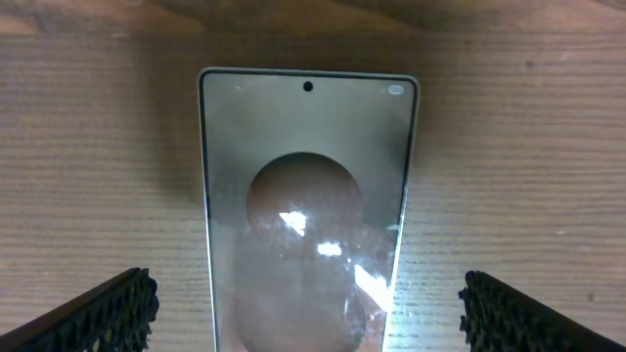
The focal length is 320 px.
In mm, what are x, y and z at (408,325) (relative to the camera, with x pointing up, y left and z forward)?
(-71, -45, 152)

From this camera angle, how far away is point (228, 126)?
0.116 metres

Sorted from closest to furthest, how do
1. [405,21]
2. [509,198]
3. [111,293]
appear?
1. [111,293]
2. [405,21]
3. [509,198]

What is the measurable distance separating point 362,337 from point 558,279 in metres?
0.095

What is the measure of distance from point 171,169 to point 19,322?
0.107m

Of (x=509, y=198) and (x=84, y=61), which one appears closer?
(x=84, y=61)

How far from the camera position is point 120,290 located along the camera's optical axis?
3.12 inches

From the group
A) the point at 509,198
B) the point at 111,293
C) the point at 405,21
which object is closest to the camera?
the point at 111,293

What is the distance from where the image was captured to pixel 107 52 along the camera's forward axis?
4.46 inches

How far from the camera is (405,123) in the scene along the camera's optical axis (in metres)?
0.116

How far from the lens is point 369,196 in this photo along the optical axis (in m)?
0.129

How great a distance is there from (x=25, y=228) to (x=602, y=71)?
23.9cm

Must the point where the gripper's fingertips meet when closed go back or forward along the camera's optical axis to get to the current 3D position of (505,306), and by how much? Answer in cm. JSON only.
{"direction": "back", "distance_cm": 1.8}

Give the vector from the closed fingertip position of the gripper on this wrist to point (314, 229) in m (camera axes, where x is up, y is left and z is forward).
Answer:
(0.011, -0.001, 0.039)

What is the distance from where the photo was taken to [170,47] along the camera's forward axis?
0.113 metres

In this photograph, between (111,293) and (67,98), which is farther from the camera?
(67,98)

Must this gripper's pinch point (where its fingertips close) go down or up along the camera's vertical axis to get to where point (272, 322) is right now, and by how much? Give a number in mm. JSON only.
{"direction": "down", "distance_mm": 35}

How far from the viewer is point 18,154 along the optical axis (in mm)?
123

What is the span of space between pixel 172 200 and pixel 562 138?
161 millimetres

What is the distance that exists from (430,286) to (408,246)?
2.4 centimetres

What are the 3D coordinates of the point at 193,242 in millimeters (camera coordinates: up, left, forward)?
(-28, 52, 136)

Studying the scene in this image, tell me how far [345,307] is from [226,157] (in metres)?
0.087

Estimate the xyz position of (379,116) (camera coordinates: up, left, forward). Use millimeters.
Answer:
(22, -23, 115)

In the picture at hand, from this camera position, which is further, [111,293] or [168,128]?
[168,128]

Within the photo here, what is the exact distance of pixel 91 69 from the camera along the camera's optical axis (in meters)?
0.115

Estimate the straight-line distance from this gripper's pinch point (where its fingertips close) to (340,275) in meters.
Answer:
0.049

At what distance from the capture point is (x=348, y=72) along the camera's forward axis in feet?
0.384
